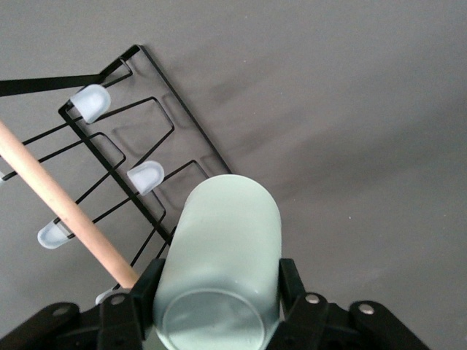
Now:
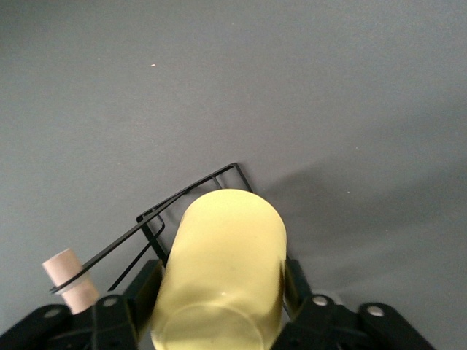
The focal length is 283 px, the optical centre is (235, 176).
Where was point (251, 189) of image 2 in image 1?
[159, 70]
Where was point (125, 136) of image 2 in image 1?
[30, 29]
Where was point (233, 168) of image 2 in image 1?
[140, 50]
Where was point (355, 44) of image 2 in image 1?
out of view
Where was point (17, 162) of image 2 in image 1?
out of view
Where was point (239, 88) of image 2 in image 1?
out of view
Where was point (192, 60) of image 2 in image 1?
out of view
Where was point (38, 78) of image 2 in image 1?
out of view
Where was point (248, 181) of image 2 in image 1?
[156, 62]
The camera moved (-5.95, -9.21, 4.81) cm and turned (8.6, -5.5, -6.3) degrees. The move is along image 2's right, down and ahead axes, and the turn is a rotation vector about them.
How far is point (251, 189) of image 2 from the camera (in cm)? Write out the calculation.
Same point in image 1: (159, 70)
Lens distortion: small
With the camera's turn undone = (159, 70) rotated by (-8.6, 5.5, 6.3) degrees = (199, 112)
Disparity in y = 112 - 189 = -77 px
Pixels from centre = 112 - 176 = -64 px
Depth = (focal length * move down - pixels from centre * move ahead) / disparity = (283 * (-9.21) - (-64) * 4.81) / (-77) = (-2606.43 - (-307.84)) / (-77) = -2298.59 / (-77) = 29.9 cm
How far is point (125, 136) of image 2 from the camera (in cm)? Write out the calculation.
Same point in image 1: (30, 29)
Lens distortion: small
With the camera's turn undone = (30, 29) rotated by (-8.6, 5.5, 6.3) degrees = (93, 69)
Disparity in y = 69 - 136 = -67 px
Pixels from centre = 69 - 176 = -107 px
Depth = (focal length * move down - pixels from centre * move ahead) / disparity = (283 * (-9.21) - (-107) * 4.81) / (-67) = (-2606.43 - (-514.67)) / (-67) = -2091.76 / (-67) = 31.2 cm
